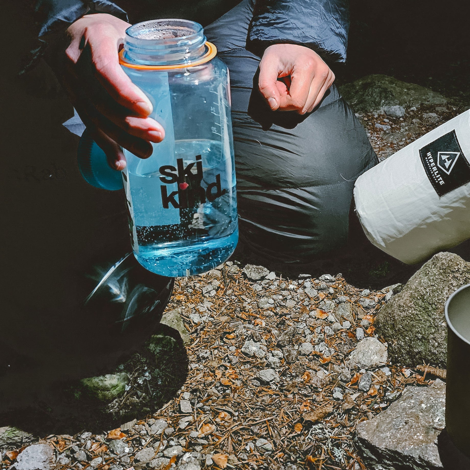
what length is the orange bottle gasket ring
Give it in millimetres.
63 millimetres.
Say how far the large gray rock at pixel (423, 311) is from the mossy rock at pixel (387, 93). Give it in millimetres.
471 millimetres.
Could you estimate how far the large gray rock at pixel (423, 311) is from the camera? Give it in millimetres.
728 millimetres.
